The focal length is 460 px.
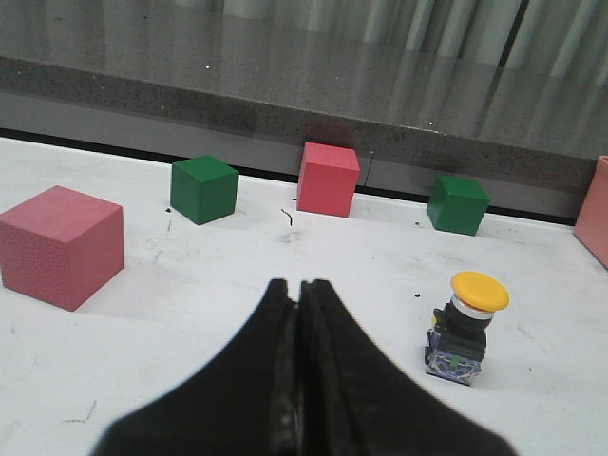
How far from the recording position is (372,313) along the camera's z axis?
38.8 centimetres

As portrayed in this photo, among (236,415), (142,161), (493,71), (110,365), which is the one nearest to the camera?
(236,415)

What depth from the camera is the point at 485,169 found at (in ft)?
1.87

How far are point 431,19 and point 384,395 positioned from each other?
46.45 inches

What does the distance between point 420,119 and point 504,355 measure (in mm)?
313

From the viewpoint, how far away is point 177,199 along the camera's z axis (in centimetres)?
46.9

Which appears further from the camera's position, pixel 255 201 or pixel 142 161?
pixel 142 161

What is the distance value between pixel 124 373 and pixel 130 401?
0.85 inches

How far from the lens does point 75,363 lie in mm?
297

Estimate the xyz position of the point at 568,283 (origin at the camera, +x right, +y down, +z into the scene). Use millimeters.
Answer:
(272, 79, 485)

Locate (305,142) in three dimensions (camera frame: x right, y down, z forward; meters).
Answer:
(0.001, -0.077, 0.558)

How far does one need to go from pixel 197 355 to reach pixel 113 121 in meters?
0.34

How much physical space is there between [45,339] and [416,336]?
26.9 centimetres

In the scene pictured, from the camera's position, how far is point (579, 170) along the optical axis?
0.57 m

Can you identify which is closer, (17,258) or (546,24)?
(17,258)

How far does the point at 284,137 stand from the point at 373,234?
0.16m

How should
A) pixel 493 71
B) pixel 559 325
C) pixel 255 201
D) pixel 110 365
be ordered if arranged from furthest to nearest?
pixel 493 71
pixel 255 201
pixel 559 325
pixel 110 365

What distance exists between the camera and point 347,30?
1122 mm

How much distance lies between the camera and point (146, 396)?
284mm

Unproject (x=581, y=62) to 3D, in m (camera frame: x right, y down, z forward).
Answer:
(0.674, -0.352, 1.142)

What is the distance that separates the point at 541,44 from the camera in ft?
3.70

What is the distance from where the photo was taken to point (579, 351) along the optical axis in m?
0.39

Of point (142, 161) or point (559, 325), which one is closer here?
point (559, 325)
